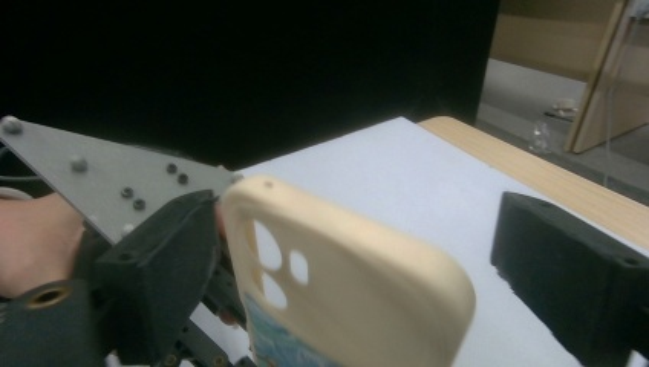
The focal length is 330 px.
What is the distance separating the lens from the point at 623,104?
1479 mm

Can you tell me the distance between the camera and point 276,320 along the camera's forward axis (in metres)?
0.119

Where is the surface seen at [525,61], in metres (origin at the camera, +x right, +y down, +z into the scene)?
(1.005, -0.615, 1.641)

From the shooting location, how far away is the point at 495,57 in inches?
70.42

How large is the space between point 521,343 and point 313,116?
91.0 cm

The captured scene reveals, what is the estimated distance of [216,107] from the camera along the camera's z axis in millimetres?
853

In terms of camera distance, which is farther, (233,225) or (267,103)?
(267,103)

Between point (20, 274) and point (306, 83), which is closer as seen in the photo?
point (20, 274)

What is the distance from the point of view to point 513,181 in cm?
41.5

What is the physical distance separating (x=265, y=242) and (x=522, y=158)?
39.0 cm

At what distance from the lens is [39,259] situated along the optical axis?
0.485 feet

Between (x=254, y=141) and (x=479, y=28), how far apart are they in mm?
936

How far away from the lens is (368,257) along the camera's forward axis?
0.074m

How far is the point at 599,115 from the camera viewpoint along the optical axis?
4.773 feet

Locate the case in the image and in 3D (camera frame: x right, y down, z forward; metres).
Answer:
(345,276), at (0.005, 0.022, 0.081)

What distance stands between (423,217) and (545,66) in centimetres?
162.7

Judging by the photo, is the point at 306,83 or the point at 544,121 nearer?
the point at 306,83

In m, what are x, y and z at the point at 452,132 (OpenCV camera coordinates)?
(0.220, -0.091, 0.567)
